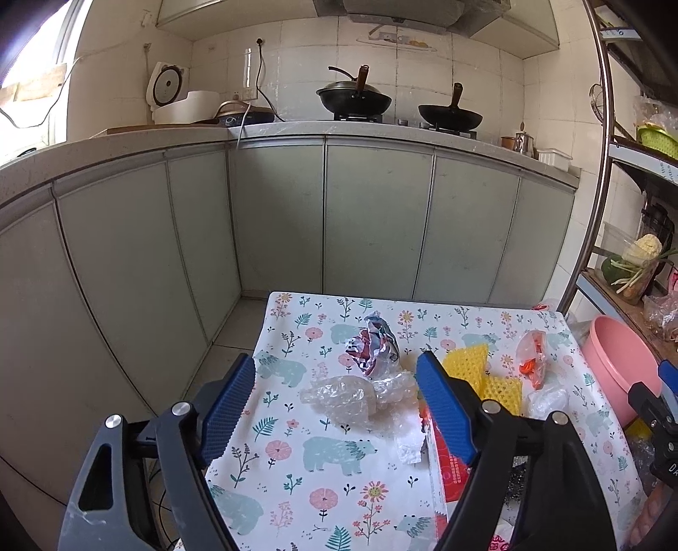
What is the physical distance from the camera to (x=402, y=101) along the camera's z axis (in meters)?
1.16

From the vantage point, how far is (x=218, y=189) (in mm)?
846

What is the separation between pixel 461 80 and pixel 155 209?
5.395ft

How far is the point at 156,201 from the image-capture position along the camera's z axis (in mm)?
520

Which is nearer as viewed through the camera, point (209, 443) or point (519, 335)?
point (209, 443)

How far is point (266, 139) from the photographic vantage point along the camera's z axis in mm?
825

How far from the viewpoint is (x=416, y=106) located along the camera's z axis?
1.17m

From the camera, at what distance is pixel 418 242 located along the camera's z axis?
1.01m

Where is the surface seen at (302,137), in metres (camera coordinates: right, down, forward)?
(-0.128, -0.543, 0.821)

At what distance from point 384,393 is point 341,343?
0.12 meters

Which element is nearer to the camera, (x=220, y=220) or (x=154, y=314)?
(x=154, y=314)

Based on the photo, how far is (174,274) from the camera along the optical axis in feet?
2.14

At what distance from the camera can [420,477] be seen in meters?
0.18

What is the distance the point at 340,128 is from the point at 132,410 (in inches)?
41.75

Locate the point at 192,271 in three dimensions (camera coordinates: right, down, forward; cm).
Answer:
(-47.2, -5.4, 75.2)

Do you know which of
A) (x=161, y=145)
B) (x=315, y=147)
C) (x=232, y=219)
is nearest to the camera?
(x=161, y=145)

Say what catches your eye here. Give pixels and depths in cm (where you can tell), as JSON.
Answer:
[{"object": "crumpled foil wrapper", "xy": [375, 347], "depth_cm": 26.6}, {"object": "white plastic bag", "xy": [546, 400], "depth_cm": 18.6}, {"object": "floral bear cloth", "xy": [322, 457], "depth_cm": 20.0}, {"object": "orange-stained plastic bag", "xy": [534, 356], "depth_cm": 25.0}, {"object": "red box", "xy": [449, 462], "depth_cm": 15.8}, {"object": "pink basin", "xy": [623, 364]}]

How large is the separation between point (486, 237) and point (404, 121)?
73.9 cm
